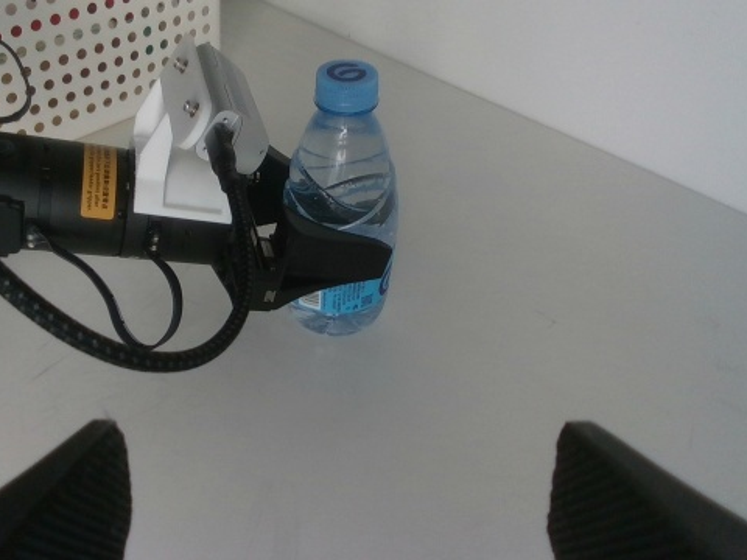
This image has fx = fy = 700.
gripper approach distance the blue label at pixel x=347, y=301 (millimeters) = 300
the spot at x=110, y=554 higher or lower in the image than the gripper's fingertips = lower
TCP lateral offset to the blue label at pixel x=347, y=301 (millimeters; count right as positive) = 17
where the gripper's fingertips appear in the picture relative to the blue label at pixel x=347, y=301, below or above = below
